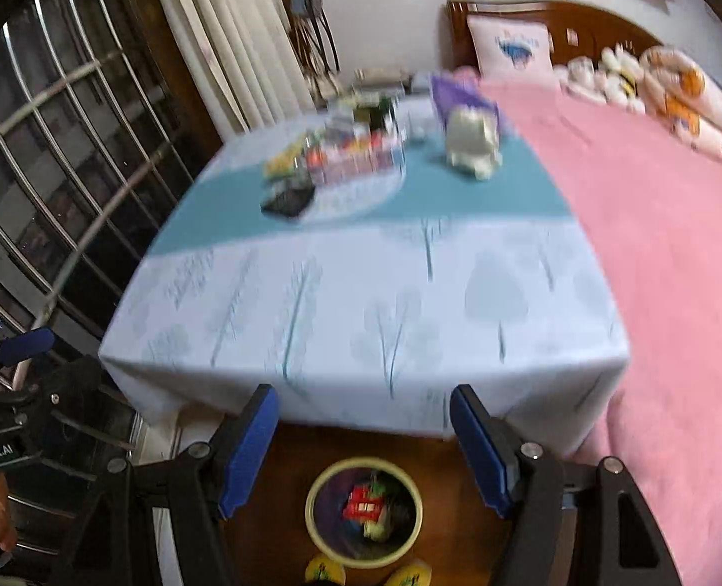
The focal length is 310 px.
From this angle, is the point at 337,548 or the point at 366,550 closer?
the point at 337,548

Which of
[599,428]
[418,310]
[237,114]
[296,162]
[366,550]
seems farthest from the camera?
[237,114]

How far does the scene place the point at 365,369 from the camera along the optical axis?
0.241m

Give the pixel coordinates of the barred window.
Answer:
[38,164]

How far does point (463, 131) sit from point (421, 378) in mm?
306

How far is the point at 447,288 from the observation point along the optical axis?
0.888ft

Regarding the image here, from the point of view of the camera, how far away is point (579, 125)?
689 mm

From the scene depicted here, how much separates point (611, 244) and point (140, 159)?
113.7 centimetres

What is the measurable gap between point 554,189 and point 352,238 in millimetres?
272

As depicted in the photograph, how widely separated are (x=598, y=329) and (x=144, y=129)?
107.6 centimetres

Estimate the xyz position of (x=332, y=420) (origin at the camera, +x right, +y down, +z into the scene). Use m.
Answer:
(-0.035, 0.157, 0.354)

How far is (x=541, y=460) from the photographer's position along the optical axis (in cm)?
6.7

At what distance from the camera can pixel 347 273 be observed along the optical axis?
30.8 centimetres

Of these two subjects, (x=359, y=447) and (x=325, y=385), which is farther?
(x=359, y=447)

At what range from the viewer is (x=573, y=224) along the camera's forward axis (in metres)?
0.285

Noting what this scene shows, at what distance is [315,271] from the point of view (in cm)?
32.0

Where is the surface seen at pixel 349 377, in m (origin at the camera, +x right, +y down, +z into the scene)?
(-0.010, 0.069, 0.243)

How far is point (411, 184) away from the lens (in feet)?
1.245
